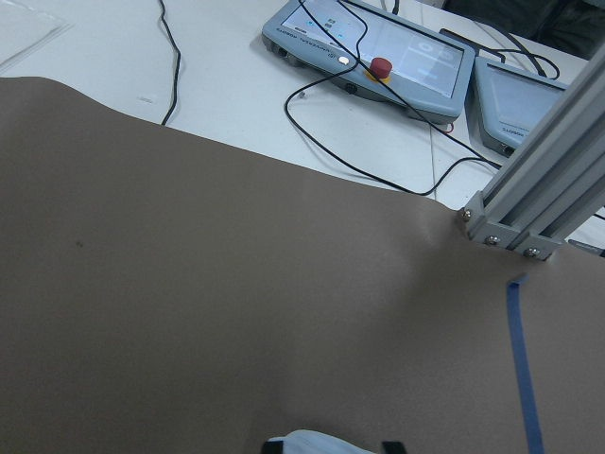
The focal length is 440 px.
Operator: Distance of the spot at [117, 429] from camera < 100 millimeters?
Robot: no
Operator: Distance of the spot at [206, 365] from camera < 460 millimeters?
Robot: yes
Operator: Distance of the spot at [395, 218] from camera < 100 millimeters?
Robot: no
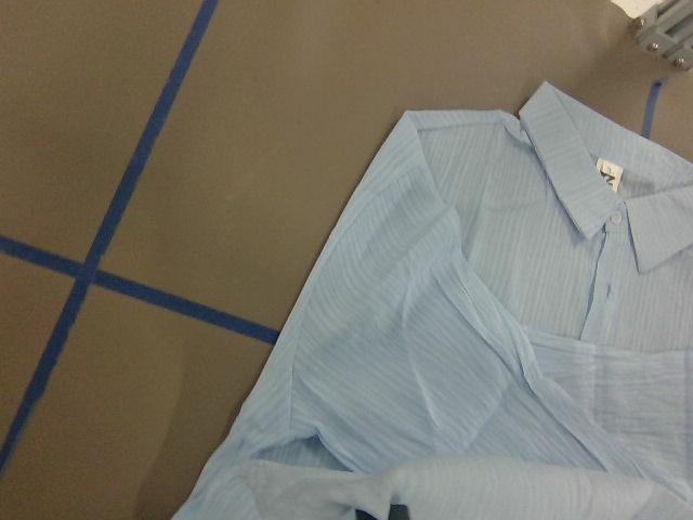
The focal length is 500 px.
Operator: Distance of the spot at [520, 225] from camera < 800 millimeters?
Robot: yes
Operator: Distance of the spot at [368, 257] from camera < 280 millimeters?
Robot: no
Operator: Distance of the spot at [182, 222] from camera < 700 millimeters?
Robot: yes
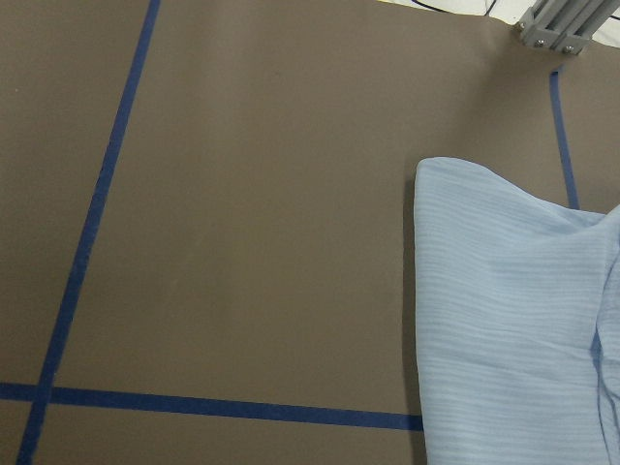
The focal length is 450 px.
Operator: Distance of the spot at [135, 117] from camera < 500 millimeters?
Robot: yes
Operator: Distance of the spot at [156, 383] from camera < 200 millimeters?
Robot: no
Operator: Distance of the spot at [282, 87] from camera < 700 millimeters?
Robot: yes
